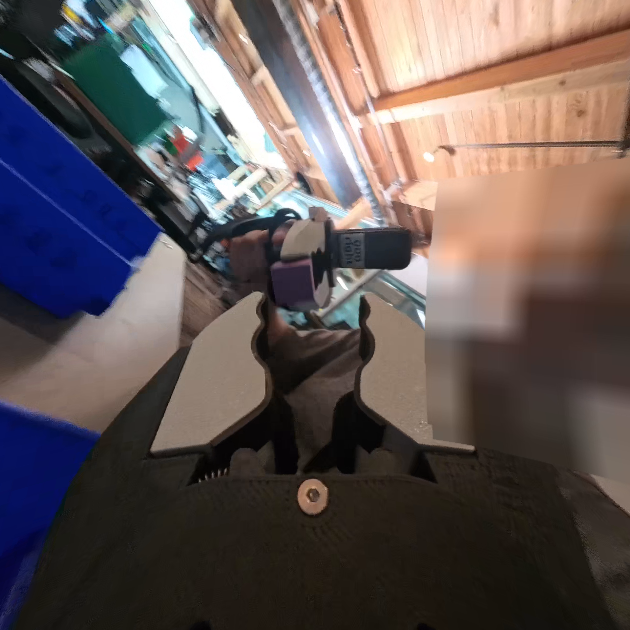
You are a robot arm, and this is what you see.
Q1. From the camera's point of view, which is nearer: the point at <399, 183> or the point at <264, 371>?
A1. The point at <264, 371> is closer to the camera.

Q2. Please tell me the depth of the point at <369, 114> as seen from the camera.
A2. Somewhere near 11.7 feet.

Q3. From the point at <359, 165>, how far is the point at <224, 424>?
A3. Around 14.7 feet, point to point.

Q4. Which is the far one, the point at <290, 94> or the point at <10, 463>?
A4. The point at <290, 94> sits farther back.

Q5. What's the distance to the point at <224, 424> from the camera position?
A5. It's 0.2 feet away.

Q6. Checking: how far is the point at <264, 371> from the point at <399, 183>?
A6. Around 14.9 feet.

